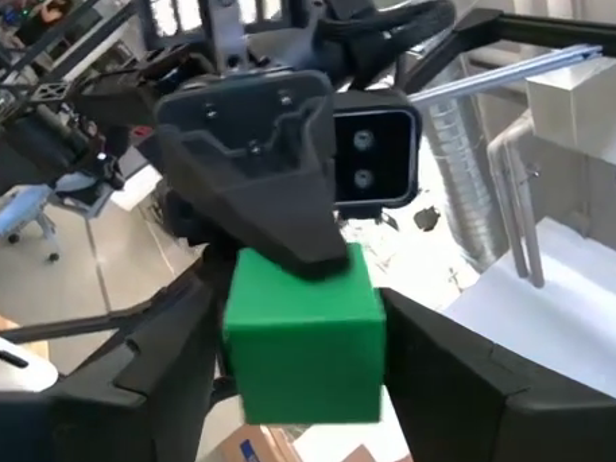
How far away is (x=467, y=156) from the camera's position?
11.892ft

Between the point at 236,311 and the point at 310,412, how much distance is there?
29 mm

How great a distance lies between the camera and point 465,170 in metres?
3.707

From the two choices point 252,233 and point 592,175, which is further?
point 592,175

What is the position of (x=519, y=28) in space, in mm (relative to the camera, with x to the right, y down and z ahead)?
(357, -345, 781)

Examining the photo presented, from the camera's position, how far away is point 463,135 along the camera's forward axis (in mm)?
3512

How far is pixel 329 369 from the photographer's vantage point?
0.095m

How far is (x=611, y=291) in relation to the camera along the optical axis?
354.3 cm

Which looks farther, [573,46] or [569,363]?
[569,363]

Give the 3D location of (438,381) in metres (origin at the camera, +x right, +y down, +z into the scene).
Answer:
(0.023, 0.026, 0.079)

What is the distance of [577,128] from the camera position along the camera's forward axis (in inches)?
89.21

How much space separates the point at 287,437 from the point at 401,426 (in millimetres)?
4023

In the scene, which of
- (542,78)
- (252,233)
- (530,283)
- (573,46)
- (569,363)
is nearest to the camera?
(252,233)

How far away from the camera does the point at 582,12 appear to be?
232.5 cm

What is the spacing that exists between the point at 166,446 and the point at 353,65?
263 millimetres

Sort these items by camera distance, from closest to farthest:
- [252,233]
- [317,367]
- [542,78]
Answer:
[317,367] → [252,233] → [542,78]

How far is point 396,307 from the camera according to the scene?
0.315 feet

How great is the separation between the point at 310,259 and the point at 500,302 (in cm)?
412.0

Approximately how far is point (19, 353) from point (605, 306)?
12.854 ft

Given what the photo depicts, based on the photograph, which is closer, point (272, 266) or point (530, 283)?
point (272, 266)

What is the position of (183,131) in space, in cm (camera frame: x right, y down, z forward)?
(-4.7, -3.7, 15.9)

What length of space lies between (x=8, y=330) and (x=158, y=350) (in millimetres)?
740

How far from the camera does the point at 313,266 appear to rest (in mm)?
105
